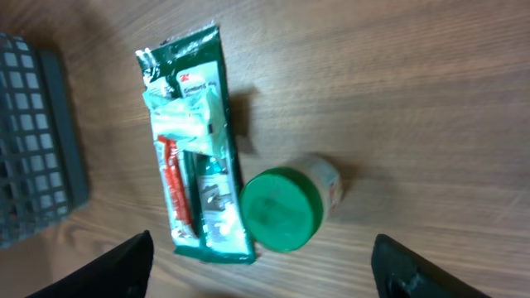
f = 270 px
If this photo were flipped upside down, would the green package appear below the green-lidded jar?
yes

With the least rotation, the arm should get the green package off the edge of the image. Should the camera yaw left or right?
right

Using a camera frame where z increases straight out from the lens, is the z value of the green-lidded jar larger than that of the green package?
no

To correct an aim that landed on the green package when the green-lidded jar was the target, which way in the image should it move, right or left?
right

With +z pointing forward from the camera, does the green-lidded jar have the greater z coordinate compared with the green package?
no

